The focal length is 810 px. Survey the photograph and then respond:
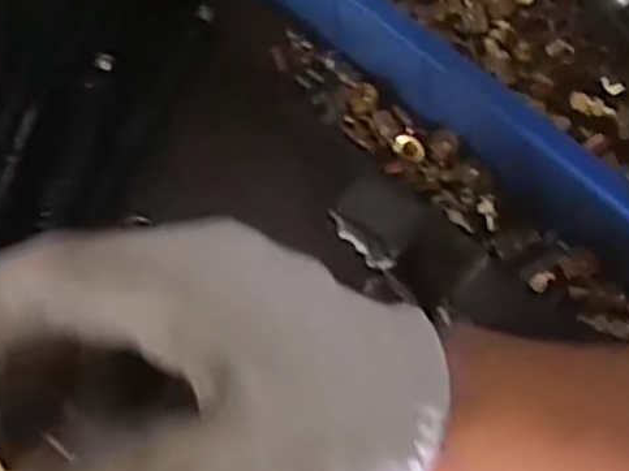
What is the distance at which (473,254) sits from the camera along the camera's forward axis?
0.353 meters

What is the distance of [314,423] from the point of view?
23.5cm

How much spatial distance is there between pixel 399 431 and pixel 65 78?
0.215 m

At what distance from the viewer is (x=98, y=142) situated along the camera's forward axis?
0.369 metres

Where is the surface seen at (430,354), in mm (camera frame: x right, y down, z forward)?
(39, 39, 275)

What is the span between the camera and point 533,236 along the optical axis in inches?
14.23

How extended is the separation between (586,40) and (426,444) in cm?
20.8

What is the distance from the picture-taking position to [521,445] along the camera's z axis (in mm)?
278

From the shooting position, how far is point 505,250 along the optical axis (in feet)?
1.168

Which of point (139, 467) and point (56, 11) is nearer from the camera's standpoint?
point (139, 467)

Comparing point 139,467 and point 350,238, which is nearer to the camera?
point 139,467

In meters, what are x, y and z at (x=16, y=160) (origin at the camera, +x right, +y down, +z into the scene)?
(-0.123, -0.033, 0.357)

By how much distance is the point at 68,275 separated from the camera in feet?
0.749

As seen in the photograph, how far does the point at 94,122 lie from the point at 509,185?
186 millimetres

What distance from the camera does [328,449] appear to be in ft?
0.771

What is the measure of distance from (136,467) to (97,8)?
0.234 m

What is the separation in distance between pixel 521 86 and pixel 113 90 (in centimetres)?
18.4

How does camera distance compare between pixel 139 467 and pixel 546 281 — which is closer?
pixel 139 467

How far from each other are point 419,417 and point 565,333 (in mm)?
110

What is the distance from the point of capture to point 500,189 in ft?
1.187

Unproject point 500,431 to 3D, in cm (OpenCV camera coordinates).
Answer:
(6.4, 6.6, 27.8)
